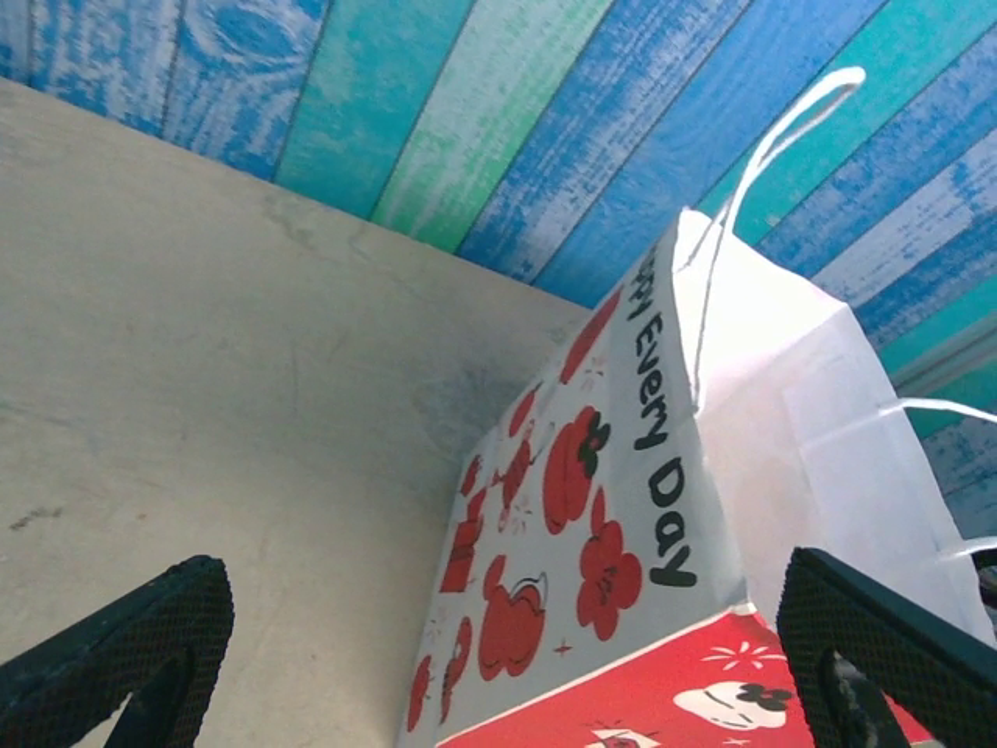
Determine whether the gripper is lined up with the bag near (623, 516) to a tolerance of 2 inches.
No.
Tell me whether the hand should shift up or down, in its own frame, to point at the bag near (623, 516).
Down.
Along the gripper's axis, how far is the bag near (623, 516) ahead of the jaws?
Roughly 10.0 centimetres.
